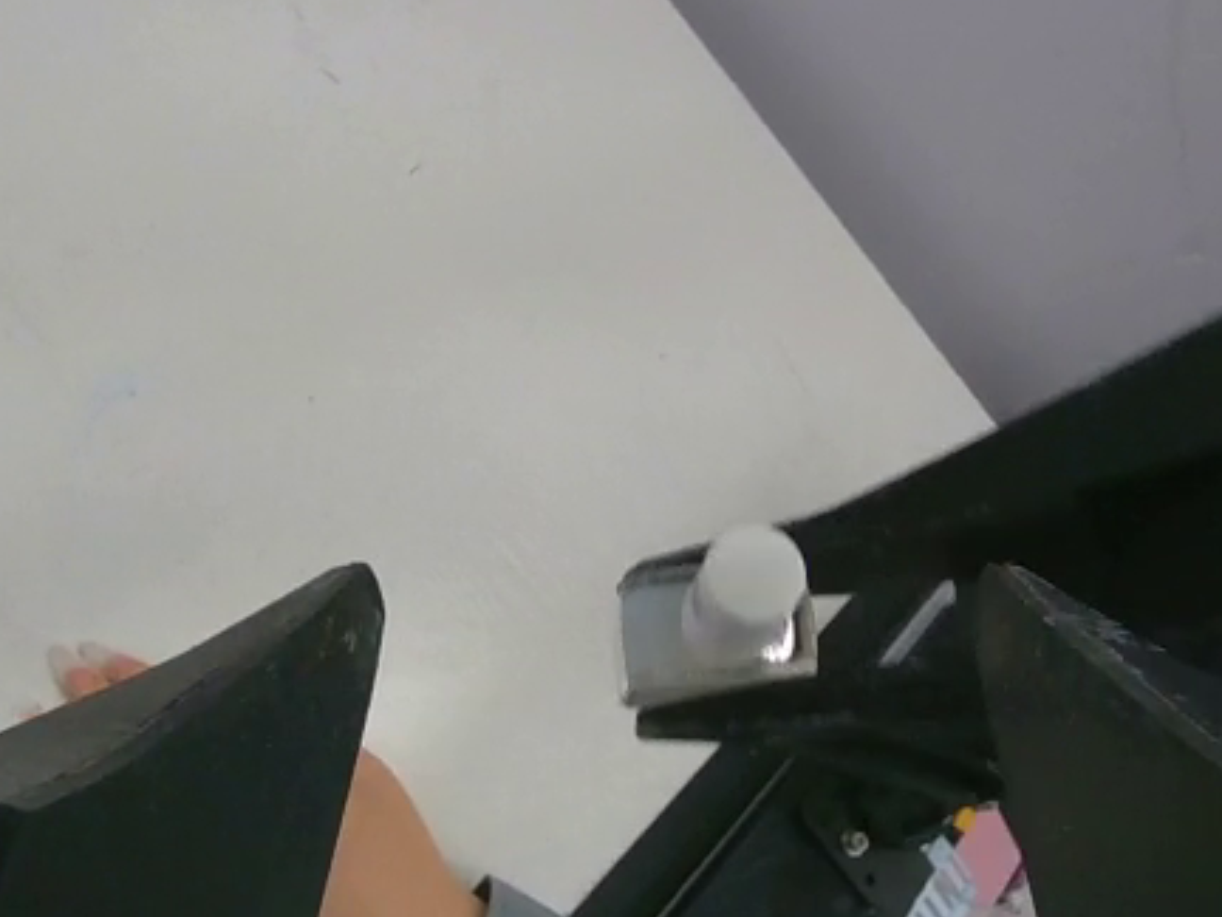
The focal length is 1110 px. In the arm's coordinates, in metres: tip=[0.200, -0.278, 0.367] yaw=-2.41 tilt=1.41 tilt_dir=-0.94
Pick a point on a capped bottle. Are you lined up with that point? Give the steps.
Capped bottle: at (734, 607)
Spot straight below the gripper: (191, 885)
Gap right in the picture ~ 0.020 m
Gap up in the picture ~ 0.006 m
Picture right, in the arm's axes = (cos(yaw), sin(yaw)) = (cos(-2.41), sin(-2.41)) = (-0.744, -0.668)
Picture up, in the arm's axes = (-sin(yaw), cos(yaw)) = (0.668, -0.744)
Move = gap right * picture right + gap up * picture up = 0.020 * (-0.744, -0.668) + 0.006 * (0.668, -0.744) = (-0.011, -0.018) m
New position = tip + move = (0.200, -0.278) + (-0.011, -0.018) = (0.189, -0.296) m
Distance to move = sqrt((-0.011)**2 + (-0.018)**2) = 0.021 m
Lined up (within 0.02 m)? 0.021 >= 0.02, so no
